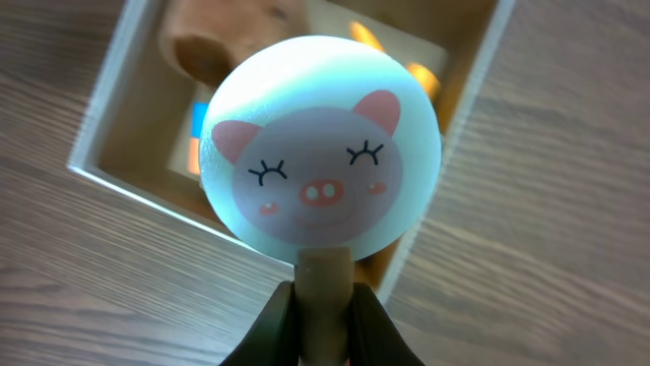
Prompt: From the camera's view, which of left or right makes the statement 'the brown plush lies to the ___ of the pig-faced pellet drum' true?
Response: left

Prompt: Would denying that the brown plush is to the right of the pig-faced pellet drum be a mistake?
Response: no

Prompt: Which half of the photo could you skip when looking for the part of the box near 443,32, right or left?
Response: left

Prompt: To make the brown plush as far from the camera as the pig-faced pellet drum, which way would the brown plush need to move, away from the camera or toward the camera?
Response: toward the camera

